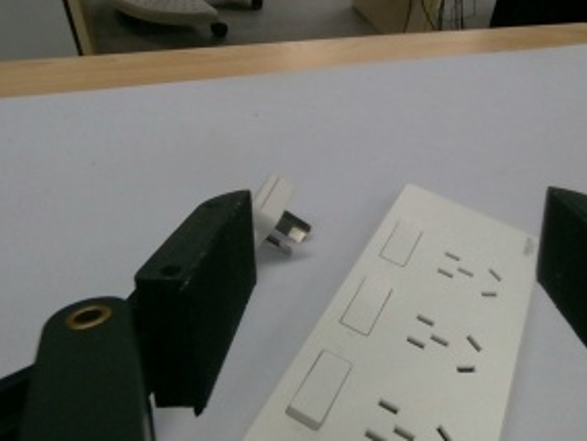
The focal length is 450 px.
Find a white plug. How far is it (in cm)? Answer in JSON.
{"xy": [280, 228], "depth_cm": 23.8}
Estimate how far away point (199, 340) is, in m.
0.072
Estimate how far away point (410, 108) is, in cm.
38.1
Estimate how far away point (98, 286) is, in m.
0.217
